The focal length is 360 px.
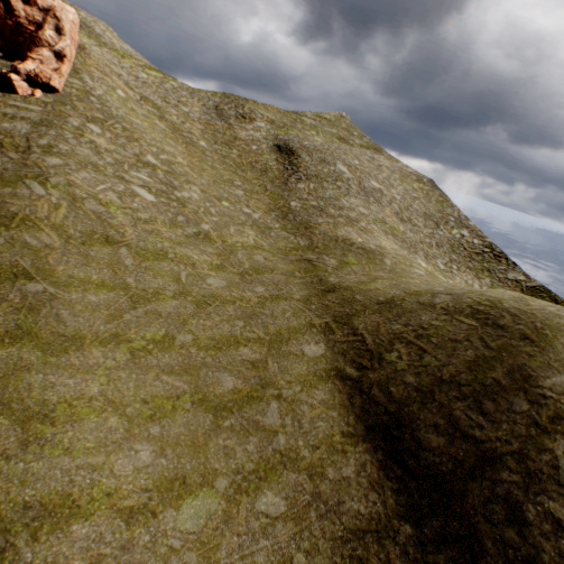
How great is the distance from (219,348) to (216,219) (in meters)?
12.3

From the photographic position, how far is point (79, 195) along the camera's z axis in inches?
799

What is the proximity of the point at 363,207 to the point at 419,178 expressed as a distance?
2139 centimetres

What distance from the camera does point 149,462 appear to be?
1240 centimetres

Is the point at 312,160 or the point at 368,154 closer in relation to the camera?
the point at 312,160

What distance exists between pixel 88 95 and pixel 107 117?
8.51 feet

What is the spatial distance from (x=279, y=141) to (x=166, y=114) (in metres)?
13.2

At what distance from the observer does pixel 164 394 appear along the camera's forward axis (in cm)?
1448

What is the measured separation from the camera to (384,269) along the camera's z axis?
2491cm

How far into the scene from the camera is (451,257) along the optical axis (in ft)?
130

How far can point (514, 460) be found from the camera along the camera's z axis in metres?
12.4

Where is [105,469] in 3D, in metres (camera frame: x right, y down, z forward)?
(-5.53, 5.91, 11.79)

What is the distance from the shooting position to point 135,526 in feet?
36.3

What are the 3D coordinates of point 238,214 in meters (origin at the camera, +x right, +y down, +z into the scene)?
(-3.32, -5.33, 28.28)

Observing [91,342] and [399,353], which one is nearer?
[91,342]

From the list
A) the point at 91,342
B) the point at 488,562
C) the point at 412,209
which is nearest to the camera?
the point at 488,562

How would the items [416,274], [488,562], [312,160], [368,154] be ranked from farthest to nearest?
[368,154]
[312,160]
[416,274]
[488,562]

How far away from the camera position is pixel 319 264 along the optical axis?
990 inches

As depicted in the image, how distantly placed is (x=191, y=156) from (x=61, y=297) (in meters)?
20.8

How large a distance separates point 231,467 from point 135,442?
3449mm

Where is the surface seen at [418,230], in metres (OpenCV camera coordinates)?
(15.87, -6.01, 40.38)

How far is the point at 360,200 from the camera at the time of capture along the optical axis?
121 ft

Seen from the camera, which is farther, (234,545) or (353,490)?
(353,490)
